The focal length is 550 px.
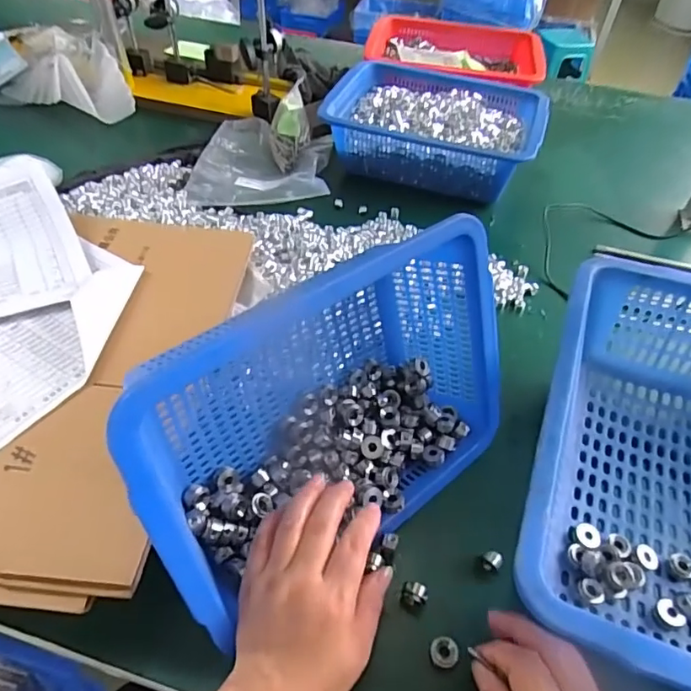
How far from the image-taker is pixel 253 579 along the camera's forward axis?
1.220 feet

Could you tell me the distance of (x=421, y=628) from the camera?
1.355 ft

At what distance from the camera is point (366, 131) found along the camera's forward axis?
785 millimetres

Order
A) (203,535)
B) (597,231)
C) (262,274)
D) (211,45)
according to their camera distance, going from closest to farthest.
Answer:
1. (203,535)
2. (262,274)
3. (597,231)
4. (211,45)

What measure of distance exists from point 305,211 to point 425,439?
39.8 cm

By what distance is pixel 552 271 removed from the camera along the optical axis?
69.5 centimetres

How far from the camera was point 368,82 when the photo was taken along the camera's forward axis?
903mm

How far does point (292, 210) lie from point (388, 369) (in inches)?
13.03

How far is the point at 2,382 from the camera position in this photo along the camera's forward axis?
0.461m

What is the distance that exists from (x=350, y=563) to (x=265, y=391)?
158 mm

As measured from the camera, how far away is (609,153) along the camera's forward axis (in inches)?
38.76

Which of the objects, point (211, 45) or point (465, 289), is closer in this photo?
point (465, 289)

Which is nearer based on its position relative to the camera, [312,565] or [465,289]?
[312,565]

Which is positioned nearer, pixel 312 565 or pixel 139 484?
pixel 139 484

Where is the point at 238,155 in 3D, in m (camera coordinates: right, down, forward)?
(-0.161, -0.285, 0.826)

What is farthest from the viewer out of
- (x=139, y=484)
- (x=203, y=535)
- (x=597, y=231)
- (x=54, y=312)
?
(x=597, y=231)

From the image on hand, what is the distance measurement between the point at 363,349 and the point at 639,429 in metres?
0.282

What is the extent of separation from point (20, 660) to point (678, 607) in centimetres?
73.5

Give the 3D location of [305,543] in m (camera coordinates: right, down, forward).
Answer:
(-0.027, 0.135, 0.372)

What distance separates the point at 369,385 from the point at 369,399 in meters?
0.013

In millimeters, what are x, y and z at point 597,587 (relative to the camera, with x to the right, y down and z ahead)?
(196, 188, 424)

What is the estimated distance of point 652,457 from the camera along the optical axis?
0.517 metres

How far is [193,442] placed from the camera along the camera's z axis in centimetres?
42.4
